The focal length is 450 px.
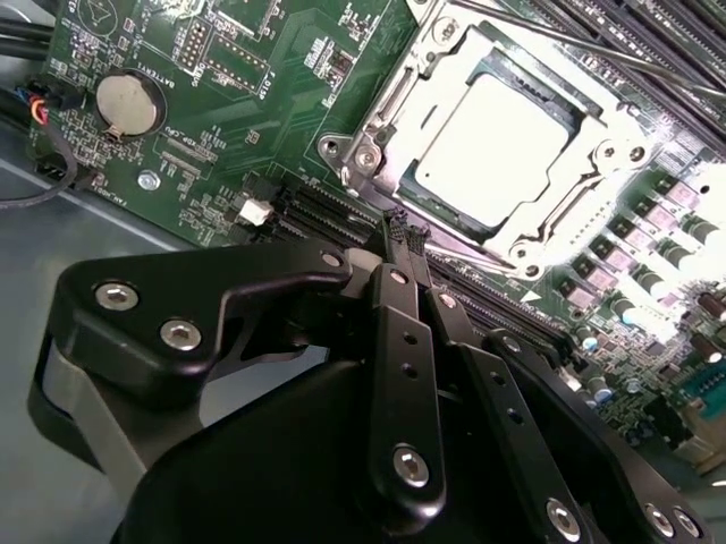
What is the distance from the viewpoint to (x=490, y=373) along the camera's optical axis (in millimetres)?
96

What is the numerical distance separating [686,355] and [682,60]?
5.09 inches

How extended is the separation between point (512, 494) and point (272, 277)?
6.0 cm

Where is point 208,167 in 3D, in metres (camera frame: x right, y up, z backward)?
(-0.056, 0.037, -0.165)

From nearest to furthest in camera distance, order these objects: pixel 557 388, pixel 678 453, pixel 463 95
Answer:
pixel 557 388, pixel 463 95, pixel 678 453

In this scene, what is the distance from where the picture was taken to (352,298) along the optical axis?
0.368 feet

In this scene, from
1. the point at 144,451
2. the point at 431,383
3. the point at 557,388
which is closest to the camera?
the point at 144,451

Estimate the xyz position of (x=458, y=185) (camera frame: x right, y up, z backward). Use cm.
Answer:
(3.4, 2.9, -15.8)

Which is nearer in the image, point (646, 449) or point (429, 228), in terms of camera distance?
point (429, 228)

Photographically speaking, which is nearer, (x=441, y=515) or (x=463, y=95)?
(x=441, y=515)

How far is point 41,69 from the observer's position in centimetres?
16.4

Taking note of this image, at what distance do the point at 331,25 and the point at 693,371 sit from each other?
0.706ft

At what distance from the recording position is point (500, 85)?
5.60 inches

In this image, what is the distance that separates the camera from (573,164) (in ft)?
0.509

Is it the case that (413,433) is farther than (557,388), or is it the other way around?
(557,388)

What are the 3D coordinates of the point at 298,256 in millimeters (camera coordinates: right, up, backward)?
(-15, 3, -108)

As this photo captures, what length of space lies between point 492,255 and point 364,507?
0.433 feet

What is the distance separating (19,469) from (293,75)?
0.851 ft

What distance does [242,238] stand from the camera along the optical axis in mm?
157

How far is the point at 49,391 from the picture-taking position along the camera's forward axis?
0.075 m

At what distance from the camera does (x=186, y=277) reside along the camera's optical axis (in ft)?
0.275

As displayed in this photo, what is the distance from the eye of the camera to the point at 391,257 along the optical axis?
13.6cm

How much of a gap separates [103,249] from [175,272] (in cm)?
9.1
